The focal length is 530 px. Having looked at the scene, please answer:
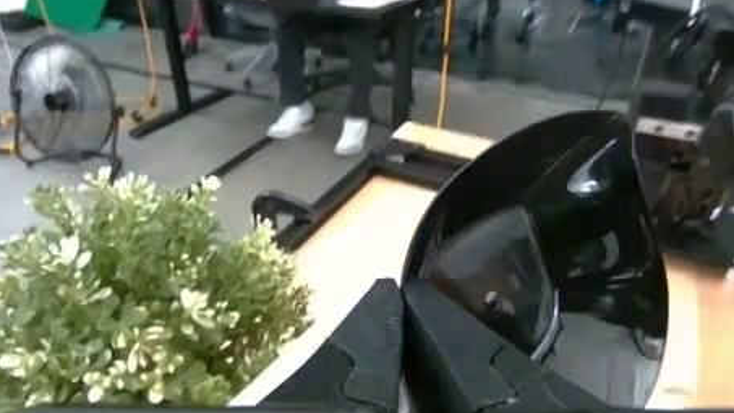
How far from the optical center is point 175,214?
26.0 cm

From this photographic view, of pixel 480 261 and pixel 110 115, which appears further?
pixel 110 115

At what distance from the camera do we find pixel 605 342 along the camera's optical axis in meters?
0.138

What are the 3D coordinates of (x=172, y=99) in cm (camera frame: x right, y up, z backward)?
(-129.5, 71.1, -345.2)

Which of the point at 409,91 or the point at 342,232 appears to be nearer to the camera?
the point at 342,232

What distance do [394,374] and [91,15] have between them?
5.587 m

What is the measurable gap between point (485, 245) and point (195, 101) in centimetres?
356.6

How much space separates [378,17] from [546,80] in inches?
74.02

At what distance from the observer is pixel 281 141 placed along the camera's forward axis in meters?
2.903

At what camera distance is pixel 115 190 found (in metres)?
0.246

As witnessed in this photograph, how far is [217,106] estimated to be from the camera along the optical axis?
3.366m

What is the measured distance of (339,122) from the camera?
3.131m

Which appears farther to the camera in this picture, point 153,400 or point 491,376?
point 153,400

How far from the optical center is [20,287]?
0.216 m

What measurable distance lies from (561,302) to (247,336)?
0.536 ft

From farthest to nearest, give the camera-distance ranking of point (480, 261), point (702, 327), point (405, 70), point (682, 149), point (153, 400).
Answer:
point (405, 70) > point (702, 327) > point (682, 149) > point (153, 400) > point (480, 261)

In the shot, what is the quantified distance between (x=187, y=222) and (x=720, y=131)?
35.3 cm

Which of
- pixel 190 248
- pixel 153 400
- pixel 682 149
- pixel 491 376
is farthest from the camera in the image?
pixel 682 149

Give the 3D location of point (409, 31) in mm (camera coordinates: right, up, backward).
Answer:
(179, 754, -2276)

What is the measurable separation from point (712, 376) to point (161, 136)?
2.999 m

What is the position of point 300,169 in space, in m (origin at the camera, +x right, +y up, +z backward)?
(-0.337, 0.187, -2.642)

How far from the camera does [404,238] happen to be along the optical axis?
0.597 meters

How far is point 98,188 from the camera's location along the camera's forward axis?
0.255 m
